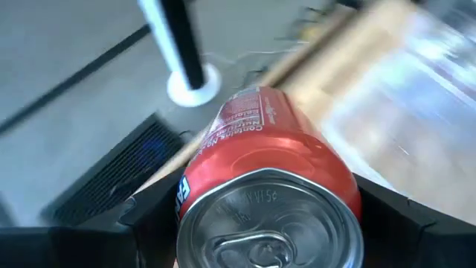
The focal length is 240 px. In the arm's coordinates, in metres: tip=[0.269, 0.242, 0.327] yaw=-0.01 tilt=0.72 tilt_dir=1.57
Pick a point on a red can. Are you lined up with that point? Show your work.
Red can: at (268, 171)
Going straight down, the gripper lands at: (262, 178)
Error right in the image ~ -0.001 m
Error up in the image ~ -0.006 m, after correcting for the viewing angle (in raw pixels, the point is above the landing spot)
Image right, in the arm's axes = (cos(yaw), sin(yaw)) = (cos(-0.01), sin(-0.01)) = (1.000, -0.010)
Image up, in the arm's axes = (-sin(yaw), cos(yaw)) = (0.010, 1.000)
Move = error right * image right + error up * image up = -0.001 * (1.000, -0.010) + (-0.006) * (0.010, 1.000) = (-0.001, -0.006) m
Target = tip + move = (0.269, 0.242) + (-0.001, -0.006) = (0.268, 0.236) m
Length of the move = sqrt((-0.001)**2 + (-0.006)**2) = 0.006 m
Lined up (within 0.02 m)? 0.006 < 0.02, so yes
